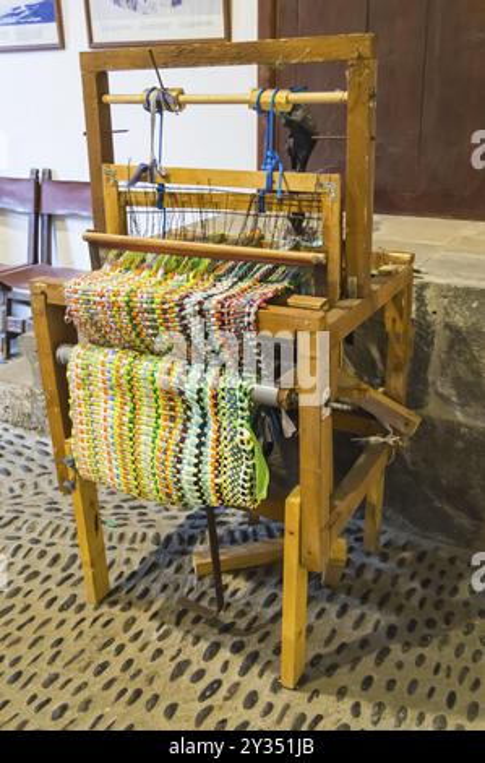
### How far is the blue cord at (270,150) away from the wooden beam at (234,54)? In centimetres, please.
24 cm

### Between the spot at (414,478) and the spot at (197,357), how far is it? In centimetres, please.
112 cm

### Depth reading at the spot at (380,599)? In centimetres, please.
320 cm

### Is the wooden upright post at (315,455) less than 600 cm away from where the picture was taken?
Yes

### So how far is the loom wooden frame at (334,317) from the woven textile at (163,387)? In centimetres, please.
44 cm

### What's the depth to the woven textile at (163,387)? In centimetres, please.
262 cm

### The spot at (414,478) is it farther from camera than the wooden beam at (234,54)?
Yes

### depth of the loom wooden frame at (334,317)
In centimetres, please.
253 cm

